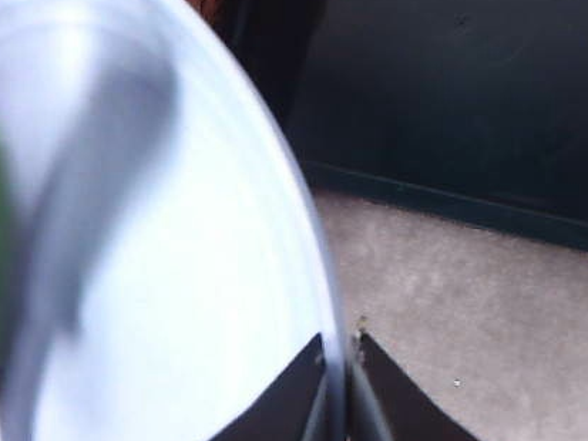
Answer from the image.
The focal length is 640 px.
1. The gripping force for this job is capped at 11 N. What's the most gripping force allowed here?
11 N
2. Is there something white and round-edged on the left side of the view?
Yes, there is
3. Estimate the camera's range to the point at (x=409, y=397). Give it in centimeters.
10.0
4. Let me know the depth of the point at (x=493, y=293). Give it in centimeters.
25.7
5. Is the distance from the camera to the point at (x=306, y=440) greater than the distance to the plate at pixel (x=157, y=286)?
no
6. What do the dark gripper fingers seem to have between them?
The rim of a white, plate-like object
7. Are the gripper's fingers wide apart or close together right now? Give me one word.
Close
